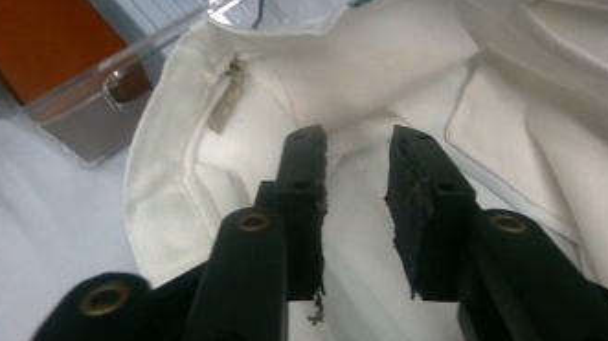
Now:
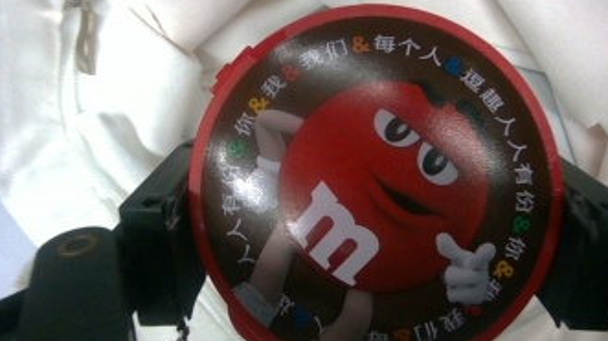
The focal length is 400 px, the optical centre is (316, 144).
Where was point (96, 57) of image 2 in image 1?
[228, 121]
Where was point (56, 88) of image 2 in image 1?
[186, 136]
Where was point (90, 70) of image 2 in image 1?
[219, 130]
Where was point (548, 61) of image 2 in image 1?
[592, 237]
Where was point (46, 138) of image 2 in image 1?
[166, 176]
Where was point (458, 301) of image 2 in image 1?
out of view
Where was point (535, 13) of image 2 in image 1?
[589, 195]
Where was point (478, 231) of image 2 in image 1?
out of view
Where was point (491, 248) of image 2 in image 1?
out of view
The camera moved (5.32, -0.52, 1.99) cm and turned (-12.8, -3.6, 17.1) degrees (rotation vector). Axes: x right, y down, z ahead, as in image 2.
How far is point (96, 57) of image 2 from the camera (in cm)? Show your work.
Match in image 1: (228, 121)
Lens distortion: small
Corrected for the turn = (228, 121) rotated by (12.8, 3.6, -17.1) degrees = (235, 55)
Shift in x = 235 - 96 = 139 px
Pixels from centre = 235 - 316 = -81 px
Depth = (focal length * move right - pixels from centre * move ahead) / shift = (400 * 5.32 - (-81) * 1.99) / 139 = (2128 - (-161.19)) / 139 = 2289.19 / 139 = 16.5 cm
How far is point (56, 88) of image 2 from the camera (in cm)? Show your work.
Match in image 1: (186, 136)
Lens distortion: small
Corrected for the turn = (186, 136) rotated by (12.8, 3.6, -17.1) degrees = (201, 83)
Shift in x = 201 - 56 = 145 px
Pixels from centre = 201 - 316 = -115 px
Depth = (focal length * move right - pixels from centre * move ahead) / shift = (400 * 5.32 - (-115) * 1.99) / 145 = (2128 - (-228.85)) / 145 = 2356.85 / 145 = 16.3 cm
